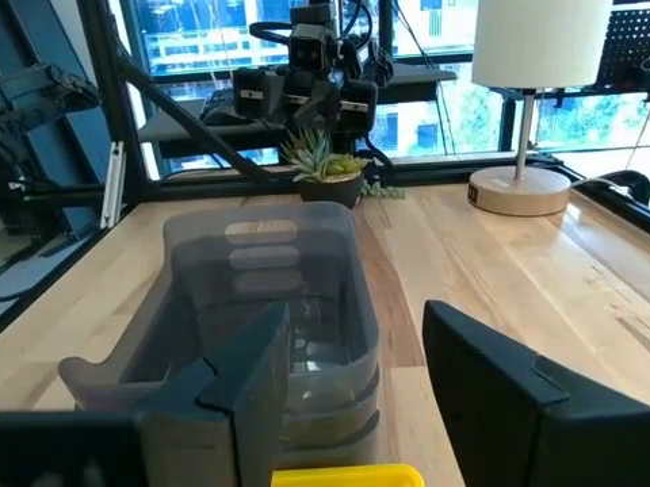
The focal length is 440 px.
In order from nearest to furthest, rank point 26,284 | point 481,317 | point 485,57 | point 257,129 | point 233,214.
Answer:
point 233,214, point 481,317, point 26,284, point 485,57, point 257,129

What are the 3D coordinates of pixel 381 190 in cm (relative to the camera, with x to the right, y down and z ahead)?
(9.5, -9.0, 74.3)

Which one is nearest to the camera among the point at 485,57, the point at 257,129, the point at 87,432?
the point at 87,432

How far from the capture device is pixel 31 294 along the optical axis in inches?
19.30

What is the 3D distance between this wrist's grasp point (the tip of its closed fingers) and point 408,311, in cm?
32.4

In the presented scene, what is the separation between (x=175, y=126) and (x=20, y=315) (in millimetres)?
651

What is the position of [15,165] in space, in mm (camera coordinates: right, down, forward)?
(-541, -136, 755)

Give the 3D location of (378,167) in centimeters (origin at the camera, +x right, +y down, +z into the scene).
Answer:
(9.5, -13.6, 78.5)

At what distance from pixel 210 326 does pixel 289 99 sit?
334mm

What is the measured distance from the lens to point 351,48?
58.4 cm

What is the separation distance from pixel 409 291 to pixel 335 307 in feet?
0.38

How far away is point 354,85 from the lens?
0.56 m

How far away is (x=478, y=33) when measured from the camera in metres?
0.59

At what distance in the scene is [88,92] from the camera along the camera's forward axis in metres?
0.94

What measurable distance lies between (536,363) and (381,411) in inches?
10.17

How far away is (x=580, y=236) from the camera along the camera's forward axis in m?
0.55

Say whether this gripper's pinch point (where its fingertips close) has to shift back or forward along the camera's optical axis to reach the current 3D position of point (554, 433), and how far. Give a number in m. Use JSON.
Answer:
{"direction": "back", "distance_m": 0.051}

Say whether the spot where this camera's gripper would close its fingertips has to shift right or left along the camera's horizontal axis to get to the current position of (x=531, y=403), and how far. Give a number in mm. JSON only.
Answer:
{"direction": "right", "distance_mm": 20}

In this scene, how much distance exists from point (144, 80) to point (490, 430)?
2.440 feet

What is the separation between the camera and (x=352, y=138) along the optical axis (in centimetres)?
66.5

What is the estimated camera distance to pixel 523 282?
459 millimetres

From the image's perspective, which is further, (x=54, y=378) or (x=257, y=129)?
(x=257, y=129)

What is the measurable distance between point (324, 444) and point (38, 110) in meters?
0.89

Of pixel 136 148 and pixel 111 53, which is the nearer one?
pixel 111 53

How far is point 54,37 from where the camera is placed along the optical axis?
2223 mm

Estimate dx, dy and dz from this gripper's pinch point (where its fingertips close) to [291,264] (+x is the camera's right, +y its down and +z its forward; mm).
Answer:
(-36, -2, 248)
